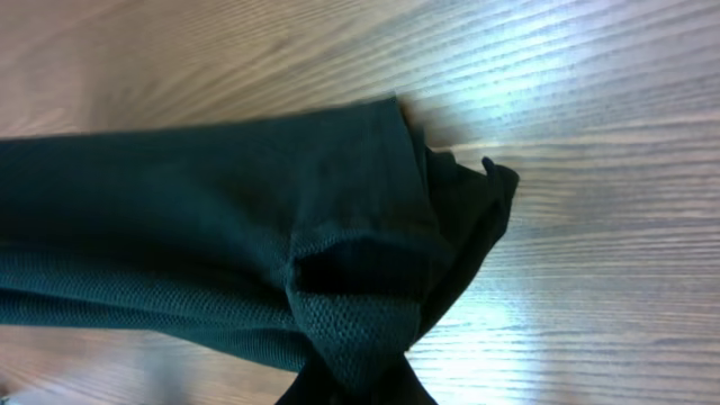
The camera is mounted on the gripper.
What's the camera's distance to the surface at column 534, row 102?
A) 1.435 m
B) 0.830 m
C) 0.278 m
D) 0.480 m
C
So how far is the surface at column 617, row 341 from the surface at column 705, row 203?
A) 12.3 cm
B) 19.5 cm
A
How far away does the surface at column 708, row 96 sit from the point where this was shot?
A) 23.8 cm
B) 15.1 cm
A
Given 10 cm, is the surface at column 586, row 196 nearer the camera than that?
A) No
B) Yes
A
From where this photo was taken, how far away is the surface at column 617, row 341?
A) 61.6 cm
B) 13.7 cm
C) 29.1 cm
C
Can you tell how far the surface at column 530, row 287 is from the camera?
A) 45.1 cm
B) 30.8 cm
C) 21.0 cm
B
